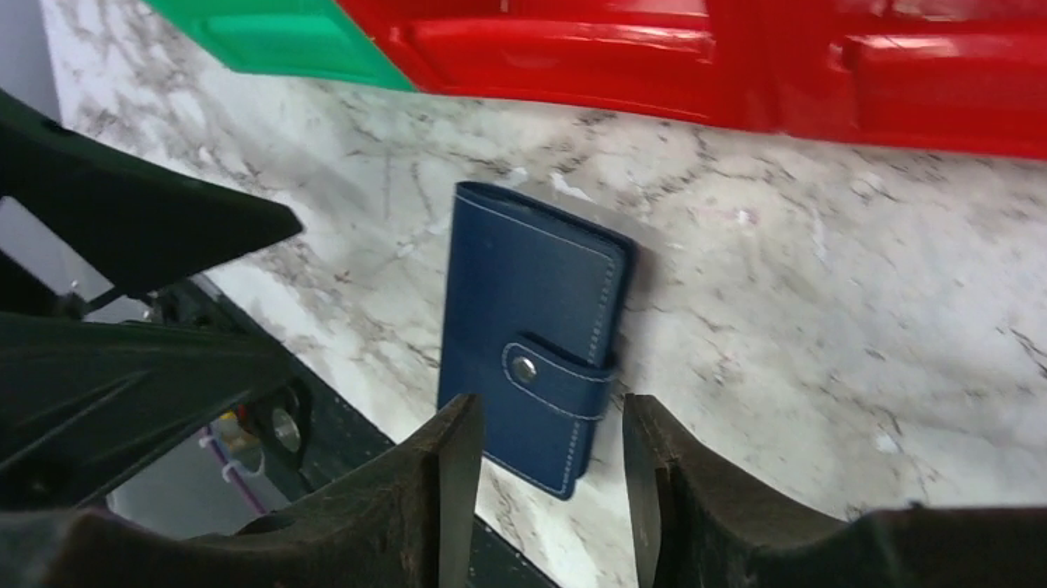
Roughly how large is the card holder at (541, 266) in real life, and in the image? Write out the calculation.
True span: about 10.4 cm
Edge pixels: (505, 467), (549, 204)
Apparent span = sqrt((549 - 505)^2 + (467 - 204)^2) = 267 px
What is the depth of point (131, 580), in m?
0.037
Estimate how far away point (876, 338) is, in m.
0.167
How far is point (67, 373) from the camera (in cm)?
15.6
